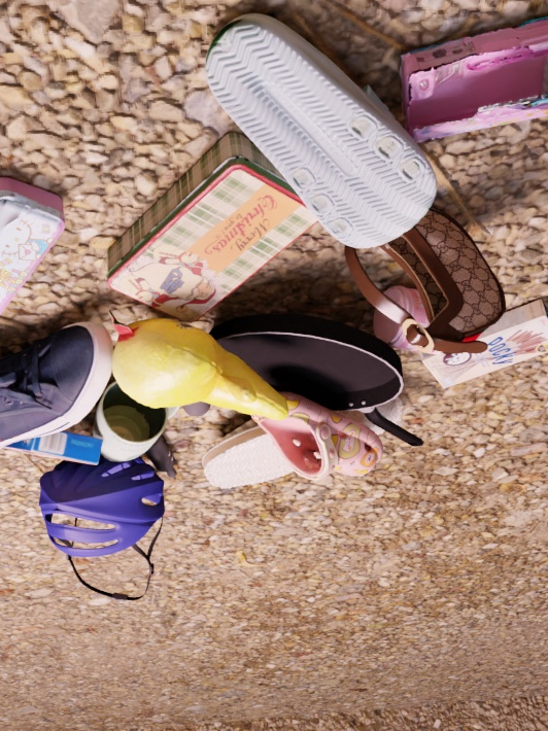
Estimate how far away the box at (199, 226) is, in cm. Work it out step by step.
Edges: (119, 293), (271, 163)
True span across the line of sight ~ 18.9 cm
Span in pixels = sqrt((271 - 119)**2 + (293 - 163)**2) = 200 px
Focal length ~ 950 px
Depth = focal length * true span / span in pixels = 950 * 18.9 / 200 = 89.8 cm
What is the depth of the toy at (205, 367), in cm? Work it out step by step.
Edges: (116, 383), (288, 400)
True span across the line of sight ~ 17.8 cm
Span in pixels = sqrt((288 - 116)**2 + (400 - 383)**2) = 173 px
Depth = focal length * true span / span in pixels = 950 * 17.8 / 173 = 97.7 cm
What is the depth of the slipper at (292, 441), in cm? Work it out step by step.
Edges: (203, 459), (380, 441)
True span across the line of sight ~ 23.3 cm
Span in pixels = sqrt((380 - 203)**2 + (459 - 441)**2) = 178 px
Depth = focal length * true span / span in pixels = 950 * 23.3 / 178 = 124.4 cm
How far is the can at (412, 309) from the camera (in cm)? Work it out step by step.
Edges: (401, 285), (401, 351)
True span across the line of sight ~ 7.1 cm
Span in pixels = 351 - 285 = 66 px
Depth = focal length * true span / span in pixels = 950 * 7.1 / 66 = 102.2 cm
